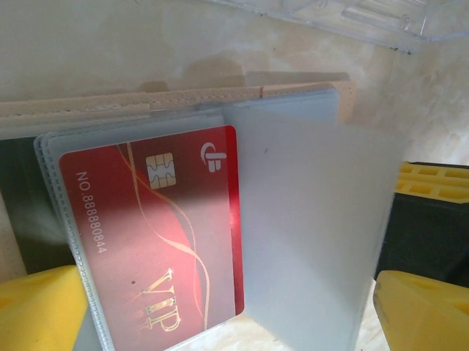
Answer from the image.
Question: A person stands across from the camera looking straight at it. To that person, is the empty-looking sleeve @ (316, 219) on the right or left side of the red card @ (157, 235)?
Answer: left

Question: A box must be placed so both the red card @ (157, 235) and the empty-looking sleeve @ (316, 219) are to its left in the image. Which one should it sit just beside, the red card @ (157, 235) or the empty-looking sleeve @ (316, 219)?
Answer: the empty-looking sleeve

